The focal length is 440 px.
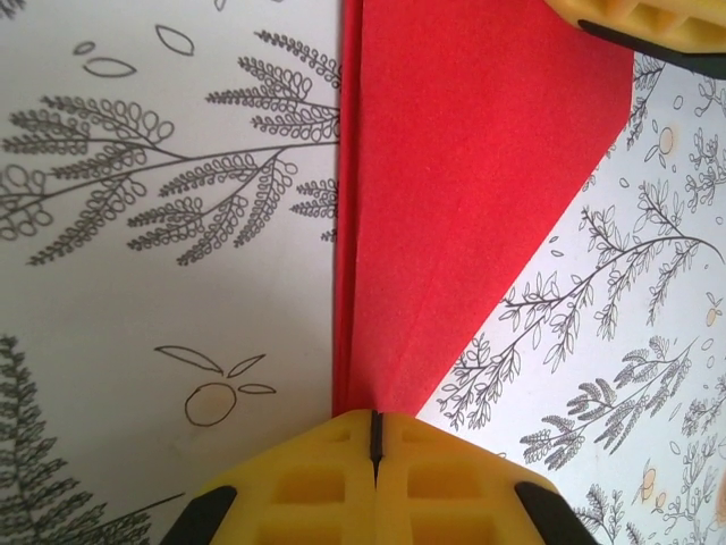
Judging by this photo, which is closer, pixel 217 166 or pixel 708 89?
pixel 217 166

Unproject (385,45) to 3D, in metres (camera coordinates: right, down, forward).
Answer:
(0.003, -0.043, 0.084)

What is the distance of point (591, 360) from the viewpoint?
0.464 feet

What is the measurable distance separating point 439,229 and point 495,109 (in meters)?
0.032

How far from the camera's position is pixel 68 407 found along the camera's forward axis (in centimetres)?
6.5

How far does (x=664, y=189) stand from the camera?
0.151 metres

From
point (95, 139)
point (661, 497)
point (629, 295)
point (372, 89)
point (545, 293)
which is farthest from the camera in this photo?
point (661, 497)

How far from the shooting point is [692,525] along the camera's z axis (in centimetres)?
21.4

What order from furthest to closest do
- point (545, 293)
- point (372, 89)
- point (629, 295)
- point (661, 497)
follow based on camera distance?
point (661, 497), point (629, 295), point (545, 293), point (372, 89)

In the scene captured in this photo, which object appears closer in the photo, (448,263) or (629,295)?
(448,263)

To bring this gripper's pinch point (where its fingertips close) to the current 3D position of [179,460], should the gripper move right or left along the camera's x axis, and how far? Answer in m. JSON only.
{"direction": "left", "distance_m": 0.034}

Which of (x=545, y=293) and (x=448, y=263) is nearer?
(x=448, y=263)

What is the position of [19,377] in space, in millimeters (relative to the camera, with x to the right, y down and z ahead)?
(-48, 15, 61)

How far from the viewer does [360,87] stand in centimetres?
8.3

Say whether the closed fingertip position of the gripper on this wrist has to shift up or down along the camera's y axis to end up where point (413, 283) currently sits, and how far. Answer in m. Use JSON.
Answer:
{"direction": "up", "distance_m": 0.032}

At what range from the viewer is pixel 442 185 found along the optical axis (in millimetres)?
96

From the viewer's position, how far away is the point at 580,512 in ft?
0.500

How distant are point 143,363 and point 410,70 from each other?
7.2 cm

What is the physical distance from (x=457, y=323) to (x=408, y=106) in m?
0.050

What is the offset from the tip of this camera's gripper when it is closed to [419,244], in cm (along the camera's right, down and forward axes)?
(0.9, -4.0, 0.1)

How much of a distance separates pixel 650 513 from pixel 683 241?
0.379 ft

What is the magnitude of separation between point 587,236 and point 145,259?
0.386 feet

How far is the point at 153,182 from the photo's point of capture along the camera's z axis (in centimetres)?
6.7

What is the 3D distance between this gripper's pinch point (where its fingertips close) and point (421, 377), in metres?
0.017

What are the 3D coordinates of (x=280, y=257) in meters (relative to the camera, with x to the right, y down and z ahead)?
(-0.015, -0.003, 0.079)

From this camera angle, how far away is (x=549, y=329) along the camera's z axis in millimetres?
127

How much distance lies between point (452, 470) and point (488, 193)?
0.063 m
